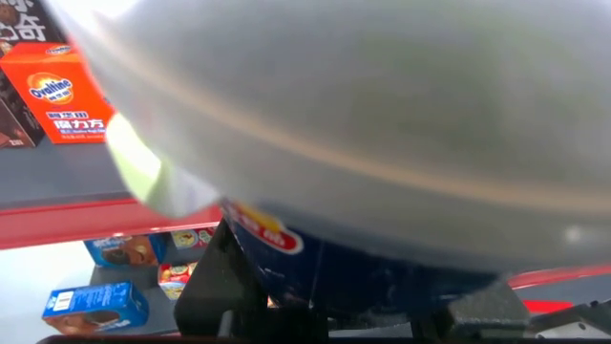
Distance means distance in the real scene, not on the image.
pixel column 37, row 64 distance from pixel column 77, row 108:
4.8 cm
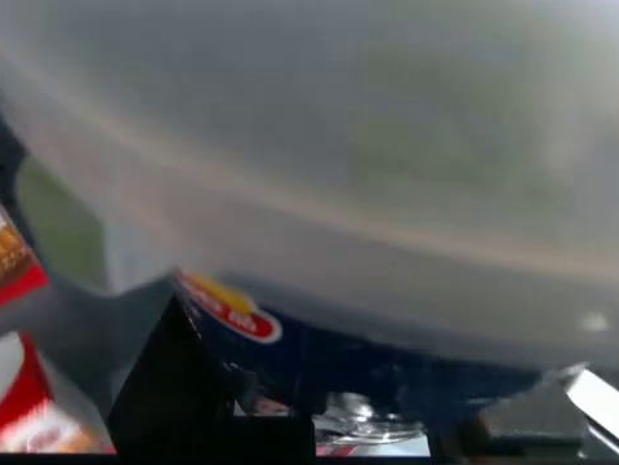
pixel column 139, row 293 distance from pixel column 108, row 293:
2.7 cm
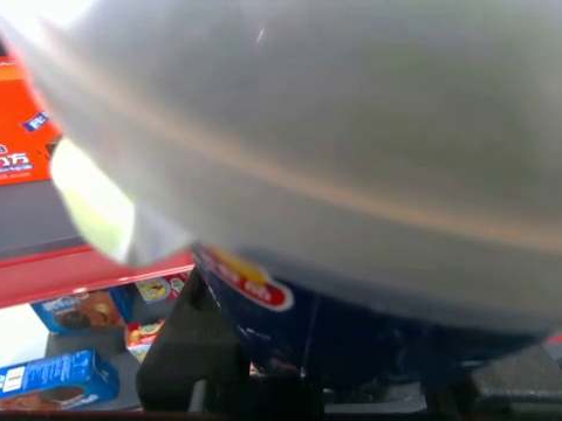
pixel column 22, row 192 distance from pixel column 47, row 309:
34.6 cm
